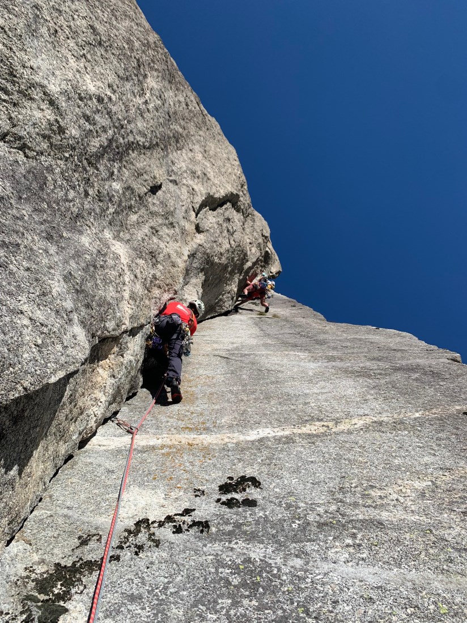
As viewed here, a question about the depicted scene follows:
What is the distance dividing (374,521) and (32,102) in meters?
5.75

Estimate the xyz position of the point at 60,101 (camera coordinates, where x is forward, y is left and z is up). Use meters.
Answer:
(4.96, 2.14, 2.61)

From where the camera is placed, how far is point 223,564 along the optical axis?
3.33 metres

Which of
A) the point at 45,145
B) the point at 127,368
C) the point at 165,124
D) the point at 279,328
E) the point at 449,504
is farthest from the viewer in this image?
the point at 279,328

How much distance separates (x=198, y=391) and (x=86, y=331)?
2766 mm

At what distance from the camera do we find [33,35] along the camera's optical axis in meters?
4.70

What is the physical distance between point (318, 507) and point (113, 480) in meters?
2.25

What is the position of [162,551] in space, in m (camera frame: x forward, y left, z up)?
(3.47, 0.62, -2.08)

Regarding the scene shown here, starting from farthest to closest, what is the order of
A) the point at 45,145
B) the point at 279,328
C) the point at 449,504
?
the point at 279,328 → the point at 45,145 → the point at 449,504

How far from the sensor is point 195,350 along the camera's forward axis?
934 cm

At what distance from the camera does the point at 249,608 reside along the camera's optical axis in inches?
116

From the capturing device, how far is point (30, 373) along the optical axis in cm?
336

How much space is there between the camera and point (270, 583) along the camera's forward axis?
10.3 feet

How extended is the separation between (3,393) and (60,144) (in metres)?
3.34

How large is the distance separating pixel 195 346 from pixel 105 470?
5150 mm

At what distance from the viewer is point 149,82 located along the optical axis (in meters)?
7.53

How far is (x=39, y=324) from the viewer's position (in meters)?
3.61

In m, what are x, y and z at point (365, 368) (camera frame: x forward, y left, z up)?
(7.95, -2.62, -1.14)

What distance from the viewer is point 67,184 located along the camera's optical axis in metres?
5.08

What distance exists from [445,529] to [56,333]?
406 centimetres

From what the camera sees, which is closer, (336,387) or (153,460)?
(153,460)

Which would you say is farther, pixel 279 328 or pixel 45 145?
pixel 279 328

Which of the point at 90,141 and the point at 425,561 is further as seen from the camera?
the point at 90,141
